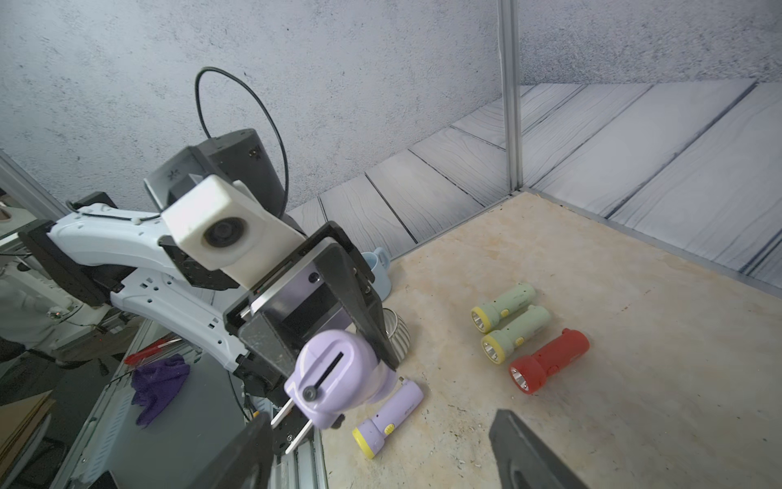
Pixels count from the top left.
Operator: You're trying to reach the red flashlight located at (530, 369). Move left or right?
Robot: From the hand's current position, the red flashlight located at (530, 369) is to the right.
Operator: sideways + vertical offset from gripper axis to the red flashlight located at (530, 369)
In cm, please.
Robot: To line the gripper up with the red flashlight located at (530, 369) in its own frame, it should move 20.3 cm right and 21.4 cm down.
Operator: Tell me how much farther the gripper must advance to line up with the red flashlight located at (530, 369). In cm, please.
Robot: In the pointing direction, the distance still to close between the jaws and the red flashlight located at (530, 369) is 22.2 cm.
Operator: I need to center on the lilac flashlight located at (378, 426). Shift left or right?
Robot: The lilac flashlight located at (378, 426) lies to the gripper's left.
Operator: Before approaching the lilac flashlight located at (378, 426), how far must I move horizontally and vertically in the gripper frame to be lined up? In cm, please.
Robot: In the tool frame, pointing the fingers straight at the lilac flashlight located at (378, 426) calls for a shift of 1.4 cm left and 30.1 cm down.
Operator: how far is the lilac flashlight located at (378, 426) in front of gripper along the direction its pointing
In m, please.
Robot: In the gripper's forward direction, the gap from the tips to the lilac flashlight located at (378, 426) measures 0.199 m.
